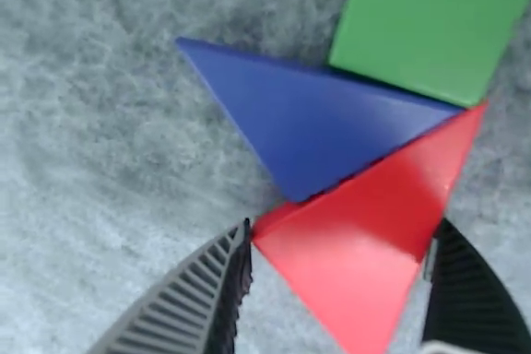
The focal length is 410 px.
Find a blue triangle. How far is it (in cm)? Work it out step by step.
Location: (314, 129)
Edges: (285, 196), (322, 68)
Size in the image = √((322 − 285)² + (196 − 68)²) = 133 px
True size ≈ 3.4 cm
Depth = focal length × true size ÷ size in the image = 410 × 3.4 ÷ 133 = 10.5 cm
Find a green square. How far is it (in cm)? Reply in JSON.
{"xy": [432, 22], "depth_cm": 9.0}
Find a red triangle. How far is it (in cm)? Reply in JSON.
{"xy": [370, 264], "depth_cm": 11.7}
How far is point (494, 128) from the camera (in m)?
0.11
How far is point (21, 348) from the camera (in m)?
0.15
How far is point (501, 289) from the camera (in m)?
0.09
